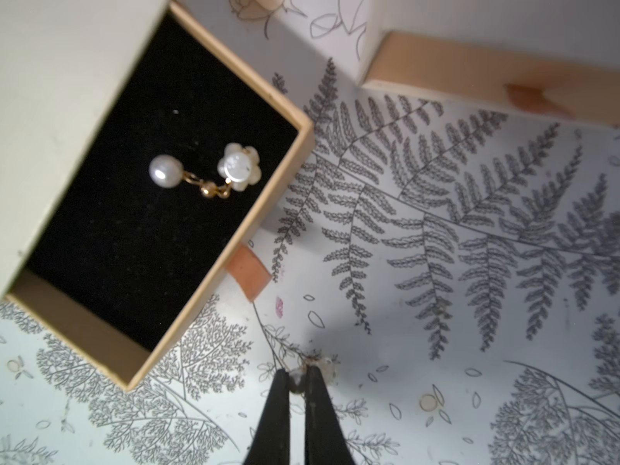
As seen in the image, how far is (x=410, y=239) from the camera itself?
10.3cm

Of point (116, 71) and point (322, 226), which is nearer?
point (116, 71)

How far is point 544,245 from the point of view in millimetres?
104

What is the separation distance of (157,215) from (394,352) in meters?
0.102

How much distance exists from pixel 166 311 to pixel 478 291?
0.382ft

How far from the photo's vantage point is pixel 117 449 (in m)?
0.116

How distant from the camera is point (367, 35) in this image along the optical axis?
3.62 inches

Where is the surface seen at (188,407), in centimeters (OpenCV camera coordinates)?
(-5.5, 7.3, 11.3)

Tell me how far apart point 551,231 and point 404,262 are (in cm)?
5.5

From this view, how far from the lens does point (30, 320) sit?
10.6cm

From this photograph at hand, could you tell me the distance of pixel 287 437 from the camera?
74mm

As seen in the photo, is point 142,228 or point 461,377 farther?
point 461,377

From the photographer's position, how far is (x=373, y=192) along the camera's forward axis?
0.328 feet

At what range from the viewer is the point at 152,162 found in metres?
0.071

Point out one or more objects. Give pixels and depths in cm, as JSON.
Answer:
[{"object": "pinched earring", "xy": [297, 376], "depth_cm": 10.1}, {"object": "tabletop", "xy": [483, 383], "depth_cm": 11.2}, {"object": "sleeve", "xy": [19, 133], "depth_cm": 6.1}, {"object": "drawer", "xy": [180, 317], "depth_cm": 7.4}]

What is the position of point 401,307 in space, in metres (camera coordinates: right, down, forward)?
(0.036, 0.028, 0.107)

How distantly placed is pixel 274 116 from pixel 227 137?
0.051 ft

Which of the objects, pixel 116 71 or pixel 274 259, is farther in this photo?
pixel 274 259
